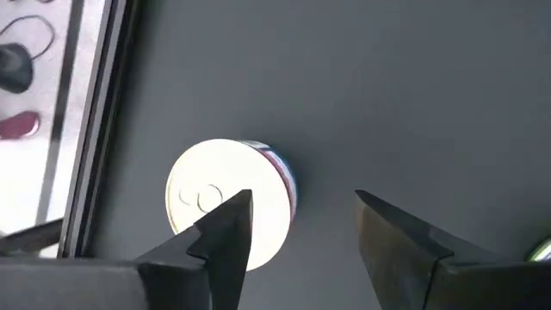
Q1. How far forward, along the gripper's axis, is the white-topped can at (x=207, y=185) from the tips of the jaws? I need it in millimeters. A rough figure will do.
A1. 55

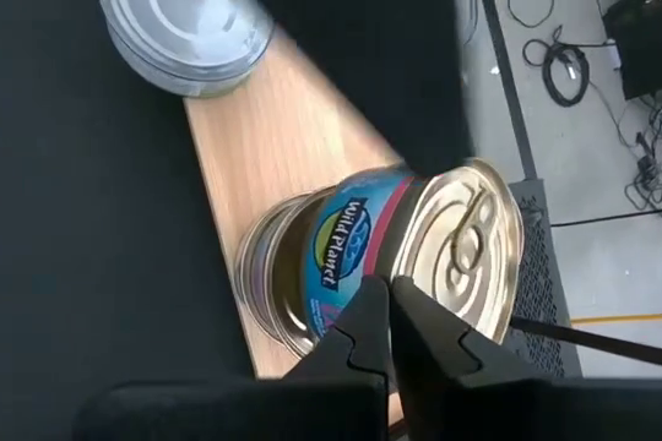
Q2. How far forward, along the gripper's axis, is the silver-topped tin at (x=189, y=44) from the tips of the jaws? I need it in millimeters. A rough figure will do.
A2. 118

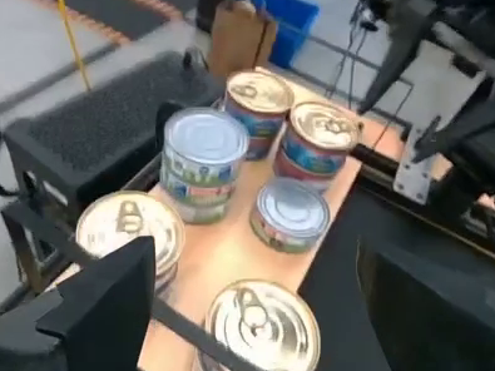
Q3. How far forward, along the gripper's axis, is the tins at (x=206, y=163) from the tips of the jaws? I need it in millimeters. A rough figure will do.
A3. 272

